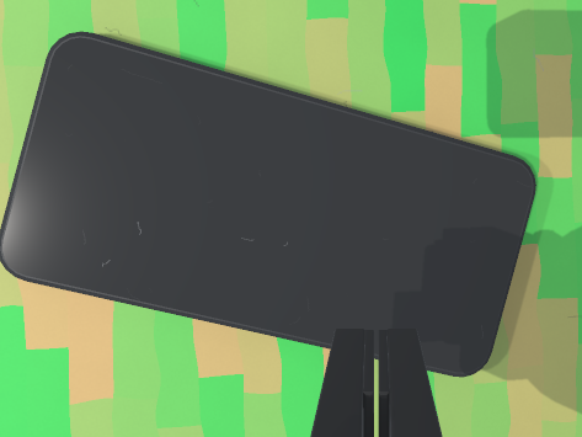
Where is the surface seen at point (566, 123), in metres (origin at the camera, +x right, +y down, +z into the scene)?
(0.090, -0.031, 0.205)

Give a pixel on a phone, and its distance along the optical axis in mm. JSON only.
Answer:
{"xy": [260, 206], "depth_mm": 196}

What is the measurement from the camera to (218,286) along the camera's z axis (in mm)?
198

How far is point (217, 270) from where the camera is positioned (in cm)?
19.7

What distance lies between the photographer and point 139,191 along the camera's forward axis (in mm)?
194

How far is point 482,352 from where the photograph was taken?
0.666ft

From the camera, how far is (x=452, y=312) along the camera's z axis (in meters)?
0.201

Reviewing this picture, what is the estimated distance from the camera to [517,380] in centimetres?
21.3

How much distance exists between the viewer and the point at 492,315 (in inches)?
7.95

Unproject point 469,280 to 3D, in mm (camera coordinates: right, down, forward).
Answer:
(55, 19, 200)

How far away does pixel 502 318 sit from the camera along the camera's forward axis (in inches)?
8.29
